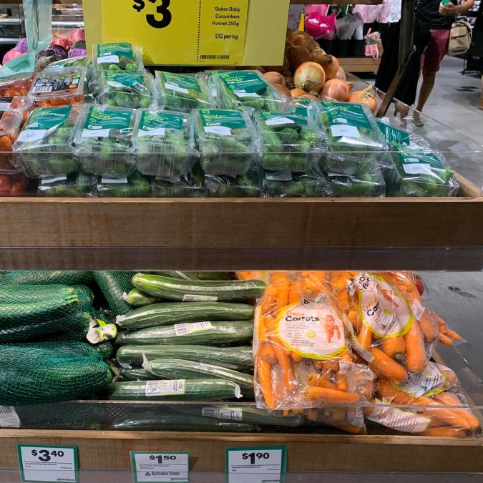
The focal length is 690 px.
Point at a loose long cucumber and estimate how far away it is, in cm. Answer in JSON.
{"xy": [183, 313], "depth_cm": 154.7}
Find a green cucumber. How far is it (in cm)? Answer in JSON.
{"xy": [178, 423], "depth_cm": 139.3}
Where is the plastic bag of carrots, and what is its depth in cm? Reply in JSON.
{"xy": [308, 351], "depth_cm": 134.9}
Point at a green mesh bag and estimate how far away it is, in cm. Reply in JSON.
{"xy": [36, 371], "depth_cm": 133.0}
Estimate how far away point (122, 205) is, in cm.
119.1
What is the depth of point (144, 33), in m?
1.533
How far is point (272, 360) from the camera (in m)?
1.393
